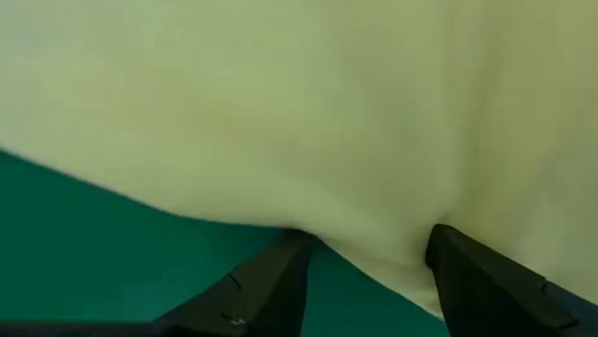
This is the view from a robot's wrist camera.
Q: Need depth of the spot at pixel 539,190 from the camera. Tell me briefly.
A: The estimated depth of the spot at pixel 539,190 from the camera is 10.3 cm.
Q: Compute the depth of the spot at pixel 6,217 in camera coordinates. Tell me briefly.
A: Relative to the camera, the spot at pixel 6,217 sits at a depth of 11.5 cm.
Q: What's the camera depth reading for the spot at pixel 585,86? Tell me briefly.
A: The estimated depth of the spot at pixel 585,86 from the camera is 9.7 cm.
